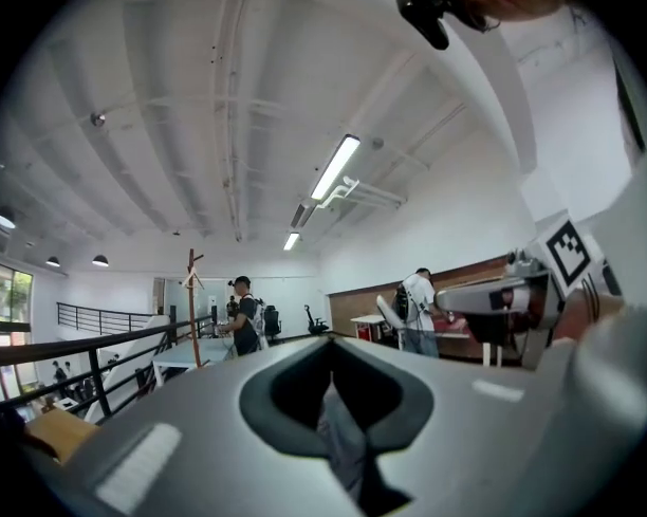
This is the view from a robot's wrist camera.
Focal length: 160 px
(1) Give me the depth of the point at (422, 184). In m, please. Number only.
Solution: 2.259
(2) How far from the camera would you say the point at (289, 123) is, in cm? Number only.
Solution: 166.7
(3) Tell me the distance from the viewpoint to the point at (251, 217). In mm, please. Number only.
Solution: 3824
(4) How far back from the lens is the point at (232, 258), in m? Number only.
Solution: 4.842
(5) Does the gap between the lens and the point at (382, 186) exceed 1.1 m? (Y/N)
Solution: Y
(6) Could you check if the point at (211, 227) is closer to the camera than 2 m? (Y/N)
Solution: N
